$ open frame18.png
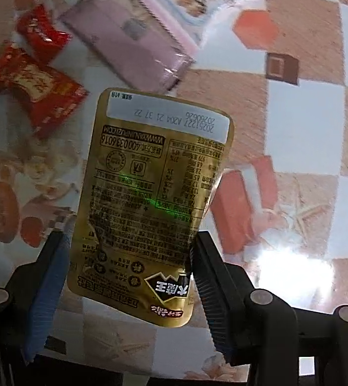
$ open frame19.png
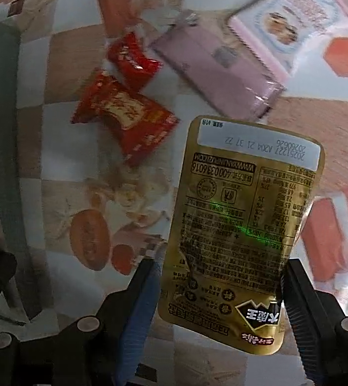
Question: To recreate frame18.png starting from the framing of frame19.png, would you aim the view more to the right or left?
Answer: right

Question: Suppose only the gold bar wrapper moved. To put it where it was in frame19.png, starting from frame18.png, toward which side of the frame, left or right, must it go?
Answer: right

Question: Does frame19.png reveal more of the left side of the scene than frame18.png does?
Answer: yes

